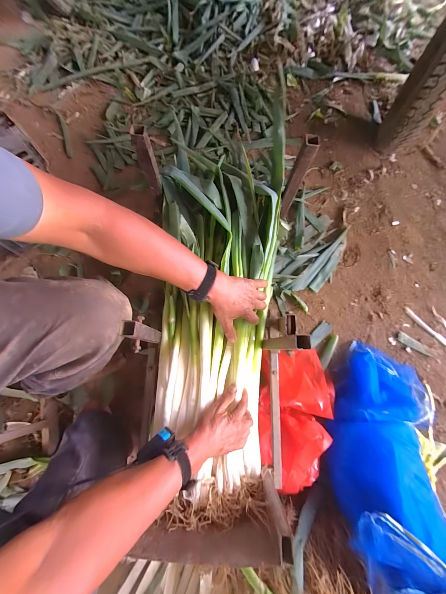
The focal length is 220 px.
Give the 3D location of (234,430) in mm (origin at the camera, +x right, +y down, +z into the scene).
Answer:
(23, 268, 442)

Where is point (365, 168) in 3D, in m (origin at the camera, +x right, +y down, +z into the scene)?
(0.648, -0.582, 0.999)

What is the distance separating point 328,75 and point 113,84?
108.5 cm

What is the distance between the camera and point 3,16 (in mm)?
1072

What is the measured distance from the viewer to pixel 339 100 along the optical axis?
3.675 ft

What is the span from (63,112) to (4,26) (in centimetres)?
64.6

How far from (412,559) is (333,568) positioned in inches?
6.02

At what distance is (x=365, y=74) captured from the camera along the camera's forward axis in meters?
1.168

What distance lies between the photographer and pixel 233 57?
44.79 inches

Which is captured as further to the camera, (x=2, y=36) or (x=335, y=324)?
(x=2, y=36)

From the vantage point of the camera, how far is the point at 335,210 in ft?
2.974

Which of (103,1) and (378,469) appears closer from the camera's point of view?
(378,469)

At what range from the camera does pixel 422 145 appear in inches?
39.62

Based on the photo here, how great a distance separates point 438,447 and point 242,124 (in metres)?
1.389

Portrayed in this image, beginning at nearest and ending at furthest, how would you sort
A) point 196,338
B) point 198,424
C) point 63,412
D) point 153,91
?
1. point 198,424
2. point 196,338
3. point 63,412
4. point 153,91

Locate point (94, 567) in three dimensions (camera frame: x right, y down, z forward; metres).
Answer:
(-0.134, 0.284, 0.231)

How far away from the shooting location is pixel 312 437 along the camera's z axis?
56.5 cm

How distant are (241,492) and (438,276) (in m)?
0.978

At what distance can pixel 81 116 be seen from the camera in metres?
0.924

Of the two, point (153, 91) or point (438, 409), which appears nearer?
point (438, 409)

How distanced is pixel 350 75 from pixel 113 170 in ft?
4.364

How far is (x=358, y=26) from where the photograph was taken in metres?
1.240

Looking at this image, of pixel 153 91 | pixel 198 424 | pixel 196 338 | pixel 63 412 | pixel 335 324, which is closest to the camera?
pixel 198 424
